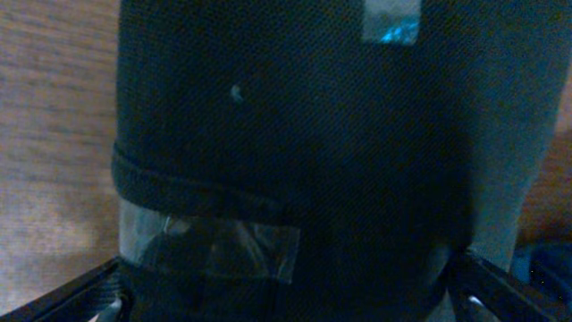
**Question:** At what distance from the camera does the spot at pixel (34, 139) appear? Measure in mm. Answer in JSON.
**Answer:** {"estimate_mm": 84}

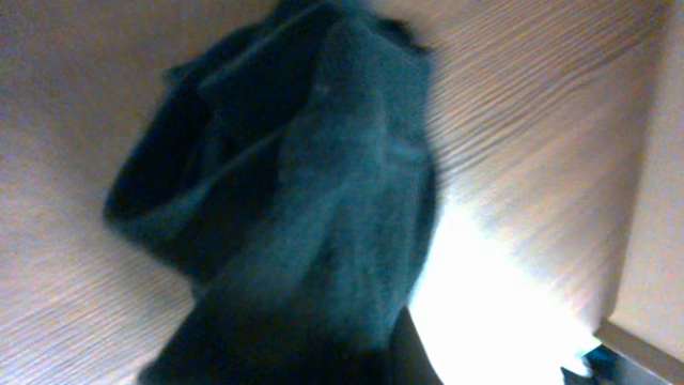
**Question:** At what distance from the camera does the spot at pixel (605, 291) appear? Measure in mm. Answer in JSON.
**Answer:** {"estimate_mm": 433}

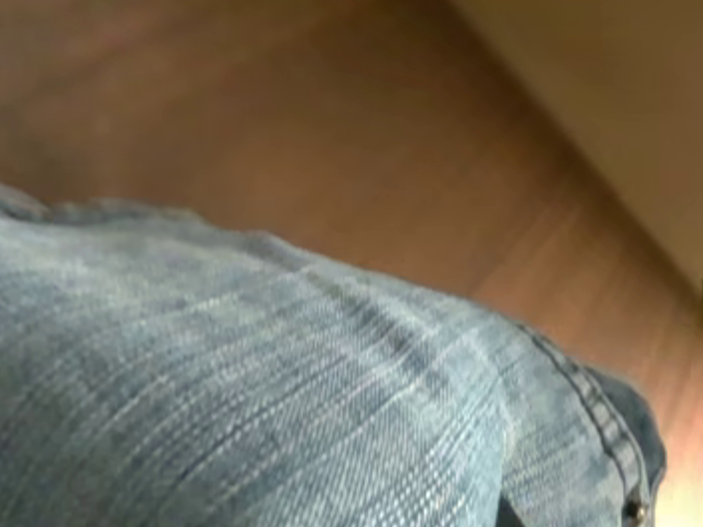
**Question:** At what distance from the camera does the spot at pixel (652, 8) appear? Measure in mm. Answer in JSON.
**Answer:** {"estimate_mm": 631}

